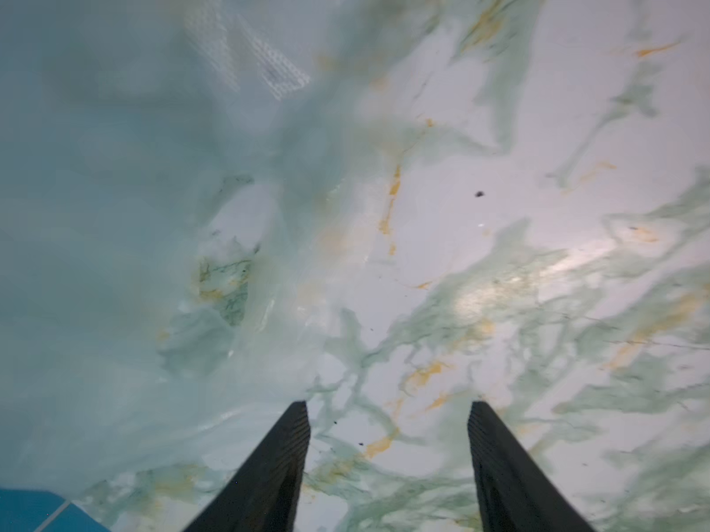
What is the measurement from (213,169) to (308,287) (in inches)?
2.61

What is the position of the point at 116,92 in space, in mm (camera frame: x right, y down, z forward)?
(-95, -66, 126)

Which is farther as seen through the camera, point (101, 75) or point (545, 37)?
point (101, 75)

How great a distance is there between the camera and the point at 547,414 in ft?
0.571

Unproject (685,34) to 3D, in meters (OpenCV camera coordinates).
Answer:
(0.118, -0.077, 0.091)

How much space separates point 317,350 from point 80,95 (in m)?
0.148

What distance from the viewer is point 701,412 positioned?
0.527ft

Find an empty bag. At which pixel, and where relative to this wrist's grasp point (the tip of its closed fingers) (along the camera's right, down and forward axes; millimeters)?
(80, 239), offset (-142, -58, 61)

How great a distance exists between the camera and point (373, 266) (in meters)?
0.146

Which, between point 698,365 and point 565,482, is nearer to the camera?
point 698,365

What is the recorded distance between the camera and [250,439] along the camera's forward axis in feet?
0.695

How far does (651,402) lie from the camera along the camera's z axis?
162 mm

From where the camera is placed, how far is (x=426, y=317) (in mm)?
155

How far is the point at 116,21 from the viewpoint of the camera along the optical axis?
4.51 inches

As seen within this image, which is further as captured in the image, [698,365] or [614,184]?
[698,365]

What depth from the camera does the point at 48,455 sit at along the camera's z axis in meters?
0.242

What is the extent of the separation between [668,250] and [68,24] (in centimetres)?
26.4

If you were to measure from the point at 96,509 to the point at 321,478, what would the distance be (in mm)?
193
